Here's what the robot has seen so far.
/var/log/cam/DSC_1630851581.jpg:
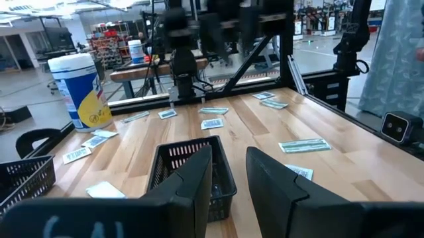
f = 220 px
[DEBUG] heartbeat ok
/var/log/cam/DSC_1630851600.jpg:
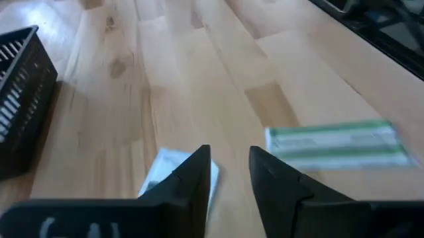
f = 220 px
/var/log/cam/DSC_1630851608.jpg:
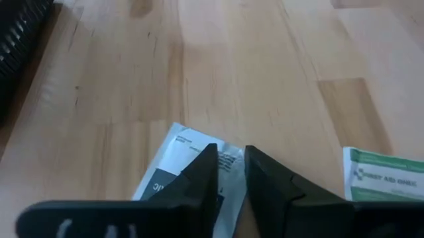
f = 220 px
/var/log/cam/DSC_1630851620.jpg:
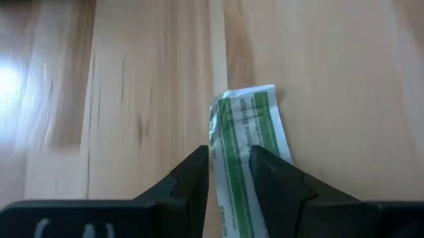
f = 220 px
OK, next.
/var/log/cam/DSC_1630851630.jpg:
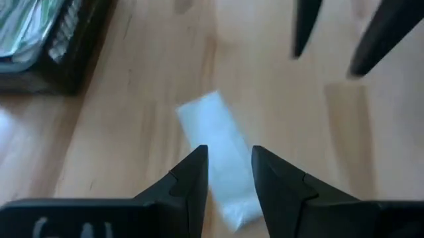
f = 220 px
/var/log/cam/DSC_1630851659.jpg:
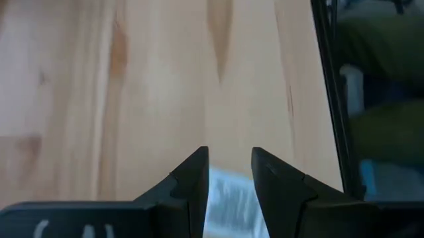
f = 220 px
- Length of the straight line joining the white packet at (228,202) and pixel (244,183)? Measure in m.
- 0.021 meters
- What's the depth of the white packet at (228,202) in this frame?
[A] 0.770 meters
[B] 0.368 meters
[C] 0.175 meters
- C
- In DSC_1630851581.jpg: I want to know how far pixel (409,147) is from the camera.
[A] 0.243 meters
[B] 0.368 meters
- B
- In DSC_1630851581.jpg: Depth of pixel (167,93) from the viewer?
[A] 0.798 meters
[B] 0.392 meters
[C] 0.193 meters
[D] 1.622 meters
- A
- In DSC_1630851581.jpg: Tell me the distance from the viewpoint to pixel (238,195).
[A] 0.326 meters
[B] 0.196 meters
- A
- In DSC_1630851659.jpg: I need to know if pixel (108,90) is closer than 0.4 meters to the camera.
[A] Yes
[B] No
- A
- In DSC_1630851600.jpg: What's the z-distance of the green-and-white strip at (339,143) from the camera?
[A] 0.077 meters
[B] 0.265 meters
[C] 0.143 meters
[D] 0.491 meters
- C
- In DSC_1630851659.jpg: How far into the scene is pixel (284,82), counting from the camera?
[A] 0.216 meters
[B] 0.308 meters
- A
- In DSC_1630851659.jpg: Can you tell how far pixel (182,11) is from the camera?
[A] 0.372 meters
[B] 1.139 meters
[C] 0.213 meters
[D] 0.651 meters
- C
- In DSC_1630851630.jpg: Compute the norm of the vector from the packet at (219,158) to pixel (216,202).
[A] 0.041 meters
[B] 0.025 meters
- B
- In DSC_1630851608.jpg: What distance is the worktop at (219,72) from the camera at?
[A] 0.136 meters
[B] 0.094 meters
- A
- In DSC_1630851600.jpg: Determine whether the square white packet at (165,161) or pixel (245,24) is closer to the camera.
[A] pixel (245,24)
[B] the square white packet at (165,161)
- B
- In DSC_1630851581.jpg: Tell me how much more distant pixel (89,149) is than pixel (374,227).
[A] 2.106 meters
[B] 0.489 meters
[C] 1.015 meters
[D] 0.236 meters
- B
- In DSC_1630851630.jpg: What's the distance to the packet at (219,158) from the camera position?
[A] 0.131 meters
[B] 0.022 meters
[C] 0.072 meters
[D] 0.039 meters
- A
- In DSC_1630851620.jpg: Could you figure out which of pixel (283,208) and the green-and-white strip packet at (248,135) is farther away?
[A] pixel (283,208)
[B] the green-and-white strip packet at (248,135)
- B
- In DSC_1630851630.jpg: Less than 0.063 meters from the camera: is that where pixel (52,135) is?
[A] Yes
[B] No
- B
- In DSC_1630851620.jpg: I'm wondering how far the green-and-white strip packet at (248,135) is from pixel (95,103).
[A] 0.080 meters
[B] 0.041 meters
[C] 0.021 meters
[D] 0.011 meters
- A
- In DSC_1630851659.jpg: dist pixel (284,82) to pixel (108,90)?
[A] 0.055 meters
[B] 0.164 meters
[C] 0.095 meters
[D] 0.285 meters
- B
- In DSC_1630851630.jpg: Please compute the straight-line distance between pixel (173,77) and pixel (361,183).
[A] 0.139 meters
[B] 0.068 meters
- A
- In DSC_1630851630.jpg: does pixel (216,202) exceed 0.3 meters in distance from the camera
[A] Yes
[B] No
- B
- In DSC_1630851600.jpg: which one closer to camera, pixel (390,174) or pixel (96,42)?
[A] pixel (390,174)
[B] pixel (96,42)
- A
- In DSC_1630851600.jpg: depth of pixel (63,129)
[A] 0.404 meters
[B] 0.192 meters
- B
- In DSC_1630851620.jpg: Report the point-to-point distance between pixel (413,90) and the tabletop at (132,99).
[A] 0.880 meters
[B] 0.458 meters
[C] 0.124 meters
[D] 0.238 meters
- C
